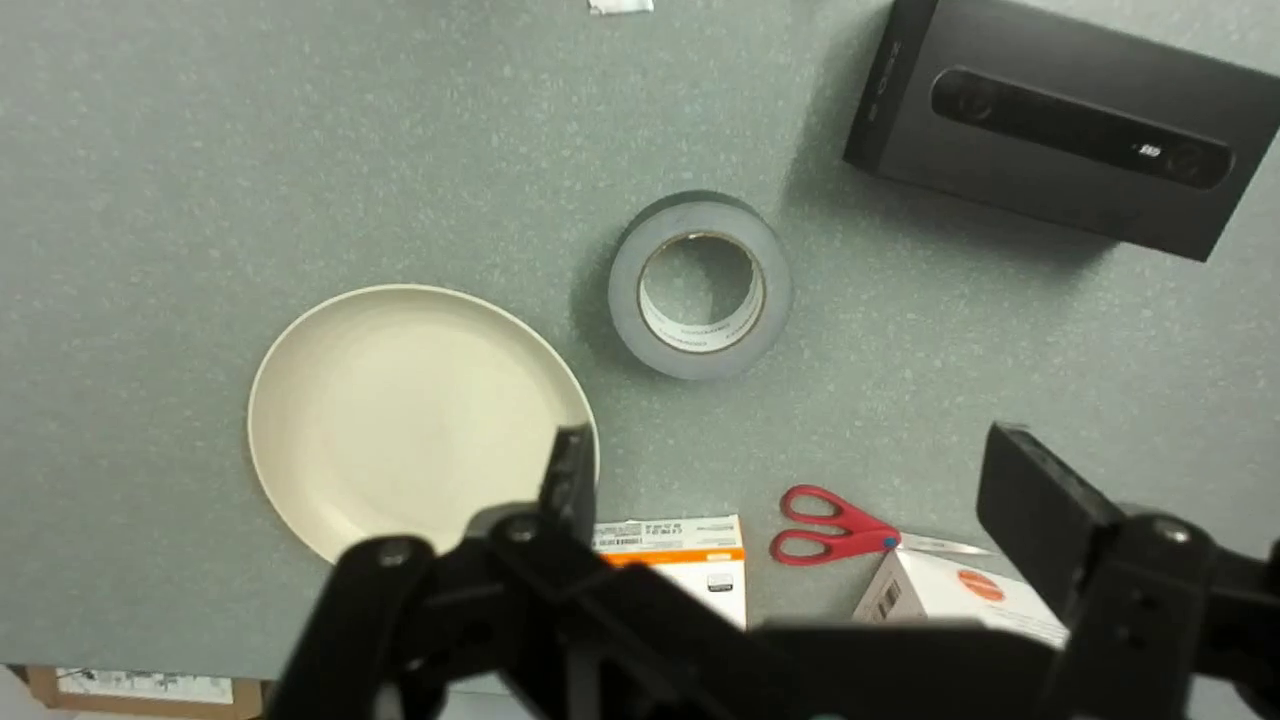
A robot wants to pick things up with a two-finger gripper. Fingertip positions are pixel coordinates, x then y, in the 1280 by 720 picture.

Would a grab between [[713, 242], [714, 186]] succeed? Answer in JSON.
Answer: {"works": true}

